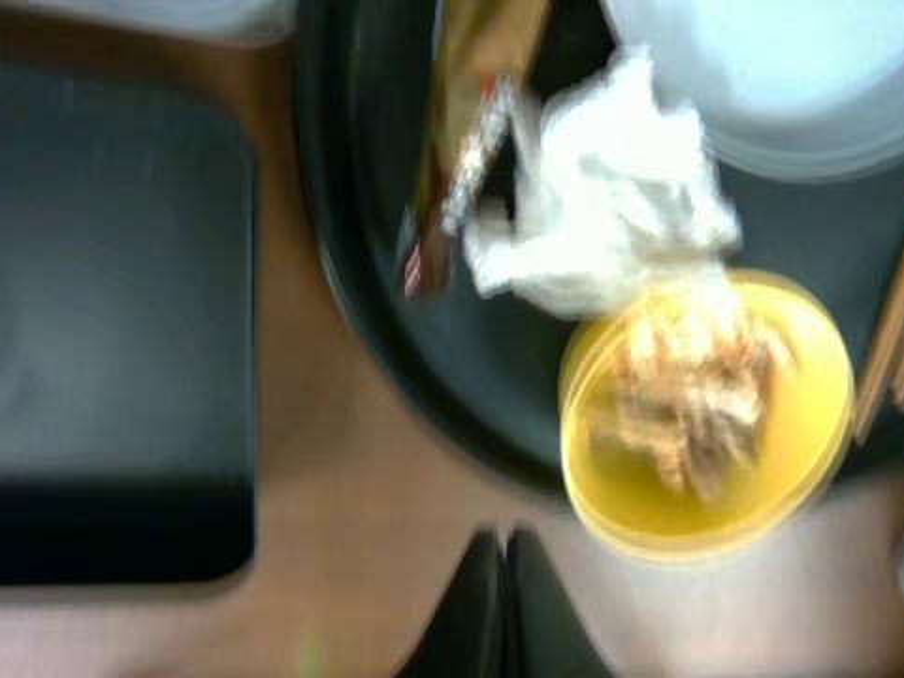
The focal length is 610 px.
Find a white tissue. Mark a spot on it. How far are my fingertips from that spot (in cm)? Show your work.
Where the fingertips would meet: at (507, 557), depth ≈ 9.5 cm
White tissue: at (626, 225), depth ≈ 20.7 cm
Ahead = object depth - fingertip depth = 20.7 - 9.5 = 11.2 cm
Right of the fingertips ≈ 3.9 cm
Down from the fingertips ≈ -7.3 cm
Total distance = sqrt(ahead^2 + right^2 + down^2) = sqrt(11.2^2 + 3.9^2 + (-7.3)^2) = 13.9 cm
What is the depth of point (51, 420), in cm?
23.9
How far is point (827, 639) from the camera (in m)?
0.381
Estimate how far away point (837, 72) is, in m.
0.238
